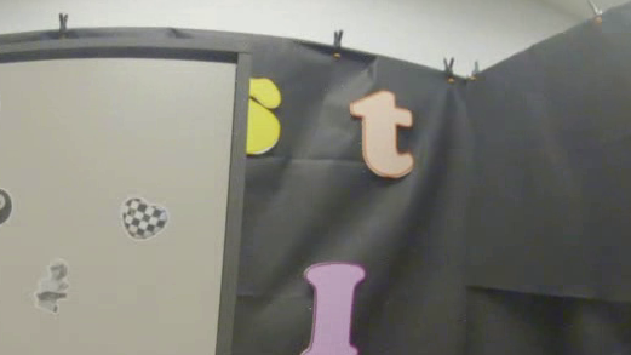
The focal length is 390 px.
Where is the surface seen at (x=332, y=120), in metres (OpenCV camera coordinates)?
(0.057, -0.198, 1.178)

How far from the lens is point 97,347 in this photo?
317mm

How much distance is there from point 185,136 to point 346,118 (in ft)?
2.807

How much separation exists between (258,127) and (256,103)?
9.1cm

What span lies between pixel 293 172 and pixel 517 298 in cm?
74.0

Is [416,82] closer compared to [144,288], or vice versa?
[144,288]

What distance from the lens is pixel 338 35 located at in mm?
1273

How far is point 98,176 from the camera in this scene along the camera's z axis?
0.352m

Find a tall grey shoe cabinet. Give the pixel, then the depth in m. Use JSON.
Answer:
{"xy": [80, 285], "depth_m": 0.326}

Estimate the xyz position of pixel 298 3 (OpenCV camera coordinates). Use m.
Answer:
(-0.012, -0.740, 1.308)

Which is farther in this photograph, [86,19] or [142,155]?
[86,19]

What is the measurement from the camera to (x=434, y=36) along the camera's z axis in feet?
4.595

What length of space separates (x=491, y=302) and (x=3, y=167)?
112.0 centimetres

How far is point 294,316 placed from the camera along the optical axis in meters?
1.009

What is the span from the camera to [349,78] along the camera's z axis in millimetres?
1235

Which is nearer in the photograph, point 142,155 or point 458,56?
point 142,155

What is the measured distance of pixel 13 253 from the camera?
0.313m

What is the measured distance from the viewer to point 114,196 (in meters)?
0.352
